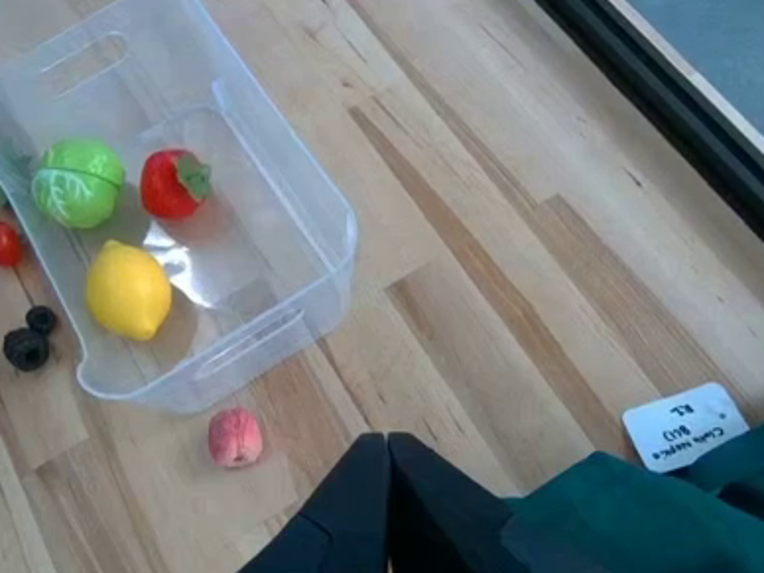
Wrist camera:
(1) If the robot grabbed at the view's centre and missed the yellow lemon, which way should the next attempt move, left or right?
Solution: Left.
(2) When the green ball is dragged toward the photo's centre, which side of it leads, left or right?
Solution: Right.
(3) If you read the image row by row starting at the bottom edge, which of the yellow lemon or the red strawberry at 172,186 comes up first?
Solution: The yellow lemon.
